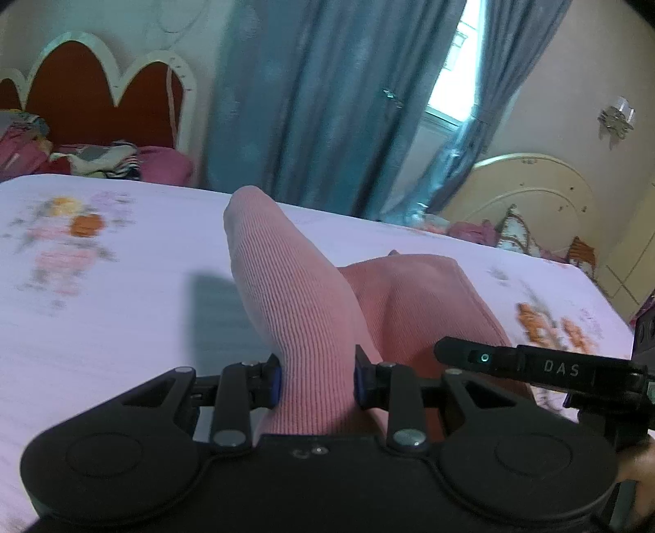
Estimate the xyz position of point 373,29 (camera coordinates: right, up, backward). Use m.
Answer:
(0.208, 0.981, -0.883)

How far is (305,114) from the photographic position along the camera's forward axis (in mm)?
1111

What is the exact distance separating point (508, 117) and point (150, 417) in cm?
179.3

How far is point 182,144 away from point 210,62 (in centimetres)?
39.1

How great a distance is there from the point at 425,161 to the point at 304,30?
0.848m

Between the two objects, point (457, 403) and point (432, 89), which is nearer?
point (457, 403)

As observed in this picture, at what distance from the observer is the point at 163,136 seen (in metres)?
1.099

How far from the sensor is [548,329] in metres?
0.484

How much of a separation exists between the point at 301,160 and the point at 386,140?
1.250ft

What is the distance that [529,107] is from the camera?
3.799 ft

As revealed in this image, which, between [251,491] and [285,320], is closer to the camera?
[251,491]

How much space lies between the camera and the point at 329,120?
1139 mm

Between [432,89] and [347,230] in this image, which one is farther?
[432,89]

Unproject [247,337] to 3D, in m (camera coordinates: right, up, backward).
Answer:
(-0.074, -0.058, -0.295)

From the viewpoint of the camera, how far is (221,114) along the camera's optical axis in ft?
3.477

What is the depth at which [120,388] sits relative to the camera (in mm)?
205

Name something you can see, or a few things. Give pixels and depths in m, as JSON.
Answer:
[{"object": "pink ribbed knit garment", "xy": [295, 295], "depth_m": 0.137}, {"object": "floral bed sheet", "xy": [123, 295], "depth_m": 0.278}]

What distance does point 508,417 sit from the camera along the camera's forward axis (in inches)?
2.37
